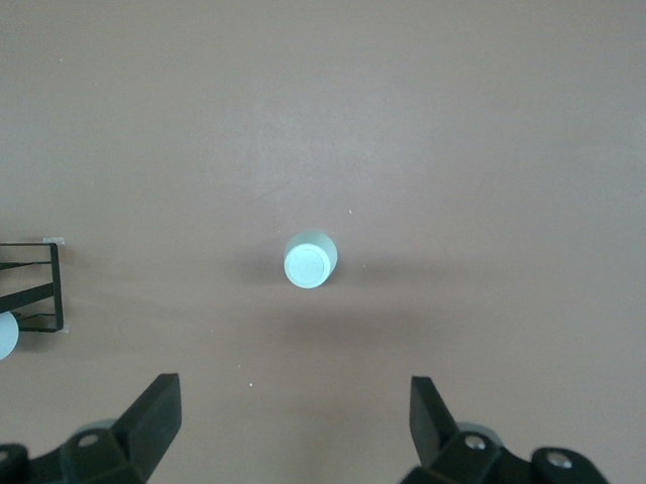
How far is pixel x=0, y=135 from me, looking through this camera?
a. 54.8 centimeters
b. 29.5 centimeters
a
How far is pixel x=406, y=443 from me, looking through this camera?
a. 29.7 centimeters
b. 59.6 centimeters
b
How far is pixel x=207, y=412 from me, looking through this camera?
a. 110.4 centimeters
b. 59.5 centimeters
b
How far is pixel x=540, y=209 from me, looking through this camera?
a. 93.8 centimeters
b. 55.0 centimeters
b
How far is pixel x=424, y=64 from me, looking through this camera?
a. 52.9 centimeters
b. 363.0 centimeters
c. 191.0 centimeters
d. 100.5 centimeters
a
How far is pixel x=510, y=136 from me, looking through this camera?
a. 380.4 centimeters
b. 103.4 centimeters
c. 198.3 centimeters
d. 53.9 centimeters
d
